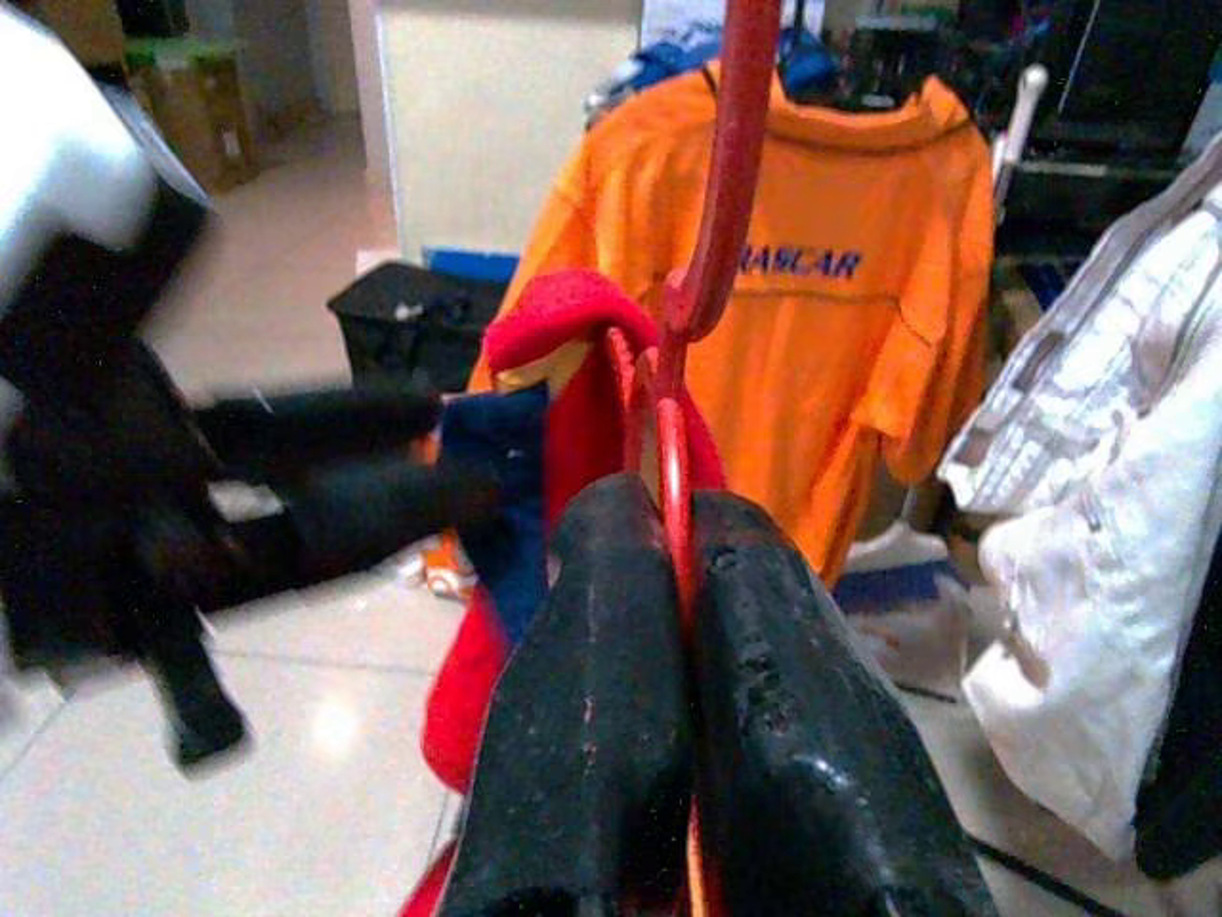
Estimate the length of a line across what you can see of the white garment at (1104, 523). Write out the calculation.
Real size ≈ 38.8 cm
Edges: (1029, 795), (1190, 217)
Size in the image = √((1190 − 1029)² + (795 − 217)²) = 600 px
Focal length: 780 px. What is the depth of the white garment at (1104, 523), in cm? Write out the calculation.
Distance from the camera = focal length × real size / size in the image = 780 × 38.8 / 600 = 50.4 cm
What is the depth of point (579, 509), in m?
0.084
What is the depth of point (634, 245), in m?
0.610
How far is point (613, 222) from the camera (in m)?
0.594
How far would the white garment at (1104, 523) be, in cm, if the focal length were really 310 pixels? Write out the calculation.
Distance from the camera = focal length × real size / size in the image = 310 × 38.8 / 600 = 20.0 cm
